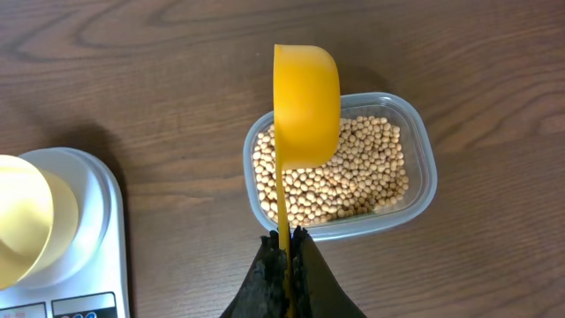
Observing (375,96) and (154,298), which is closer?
(375,96)

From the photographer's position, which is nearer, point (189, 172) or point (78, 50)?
point (189, 172)

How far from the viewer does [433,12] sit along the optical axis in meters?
0.35

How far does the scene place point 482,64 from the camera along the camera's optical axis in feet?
1.10

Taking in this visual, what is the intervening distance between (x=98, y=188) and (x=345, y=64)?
1.008 ft

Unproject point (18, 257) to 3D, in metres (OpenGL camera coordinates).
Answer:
(-0.253, -0.097, -0.275)

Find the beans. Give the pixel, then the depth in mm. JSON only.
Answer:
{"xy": [353, 177], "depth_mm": 271}

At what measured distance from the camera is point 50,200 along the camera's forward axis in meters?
0.24

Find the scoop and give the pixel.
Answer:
(306, 106)

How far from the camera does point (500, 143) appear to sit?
12.36 inches

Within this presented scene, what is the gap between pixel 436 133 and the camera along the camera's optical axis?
0.32m

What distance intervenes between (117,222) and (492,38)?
0.48 m

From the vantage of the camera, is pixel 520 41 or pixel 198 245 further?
pixel 520 41

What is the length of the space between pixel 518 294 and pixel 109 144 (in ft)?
1.55

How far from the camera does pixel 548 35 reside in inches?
13.41

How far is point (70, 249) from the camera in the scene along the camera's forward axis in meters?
0.28

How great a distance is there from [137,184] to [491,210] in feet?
1.28

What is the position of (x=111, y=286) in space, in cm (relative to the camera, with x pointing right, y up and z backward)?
(-17.0, -13.1, -28.8)

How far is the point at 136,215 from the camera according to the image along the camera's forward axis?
32.2 cm
